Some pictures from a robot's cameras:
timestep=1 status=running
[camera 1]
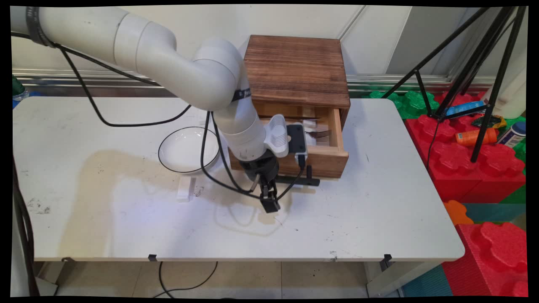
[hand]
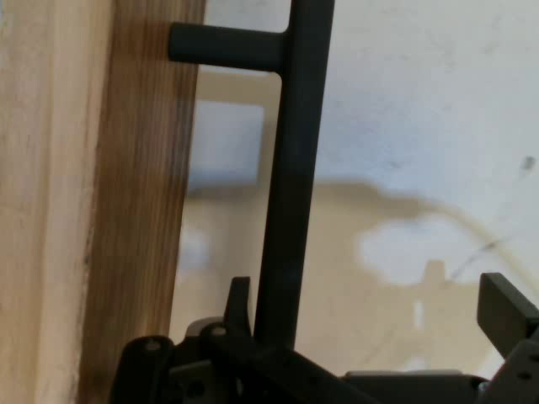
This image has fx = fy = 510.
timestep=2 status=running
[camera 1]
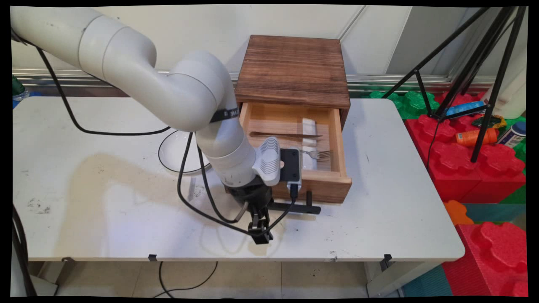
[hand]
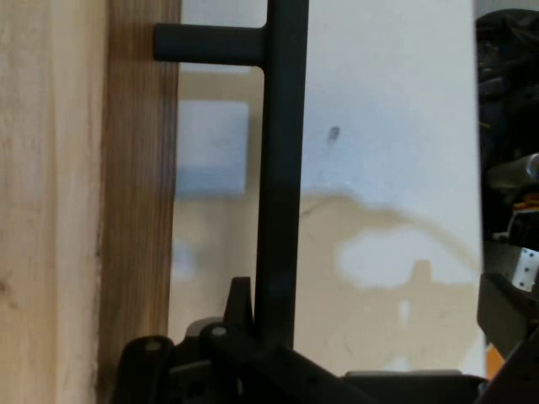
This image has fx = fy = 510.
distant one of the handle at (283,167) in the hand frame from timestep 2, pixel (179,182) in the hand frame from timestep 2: pixel (179,182) in the hand frame from timestep 2
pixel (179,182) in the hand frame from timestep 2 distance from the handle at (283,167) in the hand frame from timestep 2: 11 centimeters
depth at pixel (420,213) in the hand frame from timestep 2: 25 centimeters
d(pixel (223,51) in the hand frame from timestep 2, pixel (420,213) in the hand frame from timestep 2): 14 centimeters
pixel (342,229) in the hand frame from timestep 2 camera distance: 25 centimeters
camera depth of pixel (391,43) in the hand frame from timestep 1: 24 centimeters
